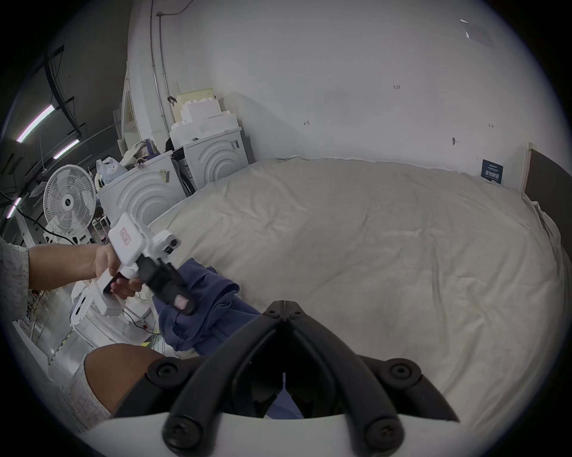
camera depth of the surface at column 284, row 87 (cm)	95.7
depth reading for the surface at column 190, row 198 (cm)	88.9
depth of the surface at column 332, row 342 (cm)	6.0
measured distance the surface at column 181, row 244 to the surface at column 190, row 198 (cm)	49.5
distance from the surface at column 221, row 264 to the surface at column 284, row 87 (cm)	127.5
greater camera distance (the surface at column 221, row 264, the surface at column 312, row 153)	surface at column 312, row 153
measured distance the surface at column 161, row 281 to the surface at column 312, row 153 (cm)	122.1
greater camera distance (the surface at column 161, row 281, the surface at column 181, row 244)	surface at column 181, row 244
